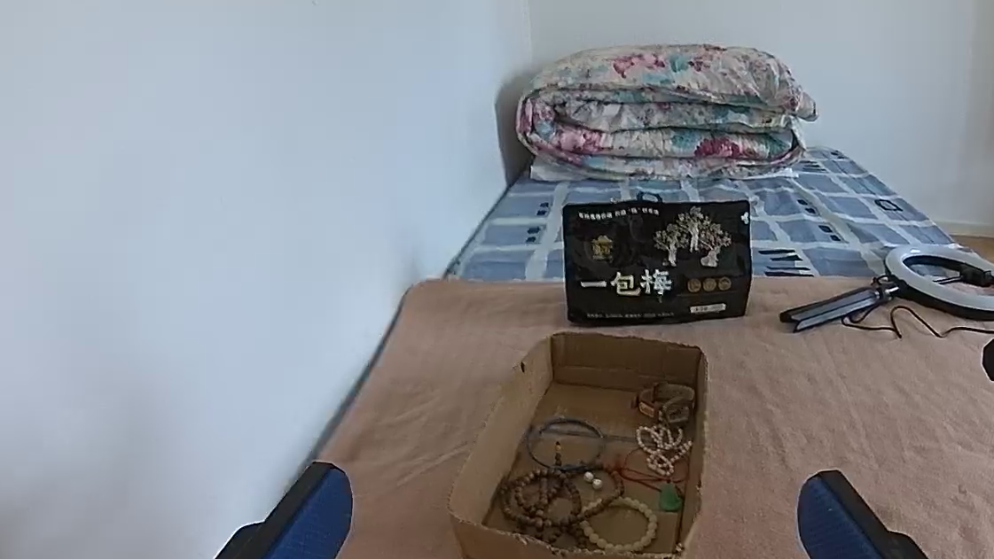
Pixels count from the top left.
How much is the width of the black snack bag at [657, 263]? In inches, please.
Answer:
5.9 in, roughly.
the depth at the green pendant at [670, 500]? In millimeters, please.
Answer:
Roughly 422 mm from the viewpoint.
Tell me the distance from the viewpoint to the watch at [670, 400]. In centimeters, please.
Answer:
Approximately 49.8 cm.
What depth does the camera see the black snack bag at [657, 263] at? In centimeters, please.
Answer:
Roughly 65.4 cm.
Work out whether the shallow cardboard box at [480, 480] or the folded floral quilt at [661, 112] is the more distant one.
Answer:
It would be the folded floral quilt.
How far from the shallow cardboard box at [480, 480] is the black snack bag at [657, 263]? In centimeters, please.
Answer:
Best guess: 35.6 cm.
